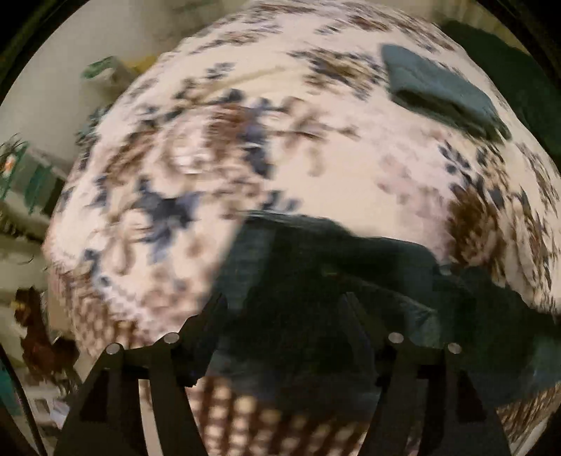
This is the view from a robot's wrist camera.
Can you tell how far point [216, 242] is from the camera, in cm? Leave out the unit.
22.6
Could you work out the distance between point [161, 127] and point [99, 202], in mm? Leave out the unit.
171
